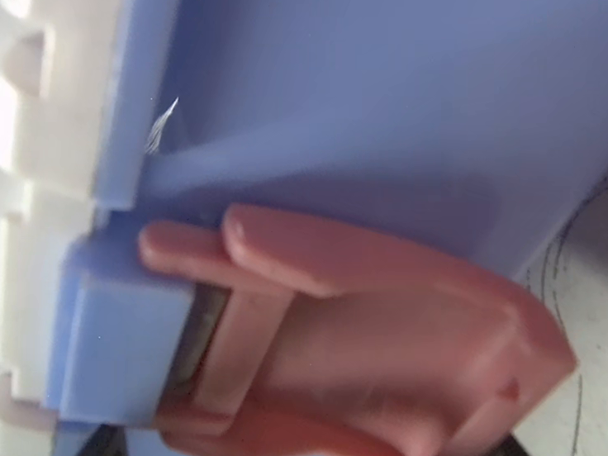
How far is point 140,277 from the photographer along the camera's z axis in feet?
0.228

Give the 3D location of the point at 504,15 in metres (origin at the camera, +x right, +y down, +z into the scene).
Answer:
(0.022, -0.021, 0.057)

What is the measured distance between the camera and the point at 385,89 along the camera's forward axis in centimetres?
6.3

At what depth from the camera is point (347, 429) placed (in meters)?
0.095

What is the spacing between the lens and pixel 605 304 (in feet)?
0.431

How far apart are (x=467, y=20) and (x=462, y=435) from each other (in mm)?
60

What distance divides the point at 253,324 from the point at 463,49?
1.67 inches

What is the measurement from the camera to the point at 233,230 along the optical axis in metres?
0.069

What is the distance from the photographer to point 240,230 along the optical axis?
0.226 feet

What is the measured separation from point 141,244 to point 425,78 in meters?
0.039

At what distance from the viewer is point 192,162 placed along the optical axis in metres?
0.066

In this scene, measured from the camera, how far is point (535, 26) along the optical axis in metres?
0.059

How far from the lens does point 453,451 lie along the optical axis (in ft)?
0.306

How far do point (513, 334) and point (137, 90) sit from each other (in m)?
0.058

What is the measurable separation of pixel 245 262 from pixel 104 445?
0.141 ft

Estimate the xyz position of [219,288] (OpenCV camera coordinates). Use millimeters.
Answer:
(-11, 7, 74)

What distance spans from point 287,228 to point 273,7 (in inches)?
1.05

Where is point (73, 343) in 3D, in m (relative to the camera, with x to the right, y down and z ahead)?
(-0.030, 0.013, 0.076)
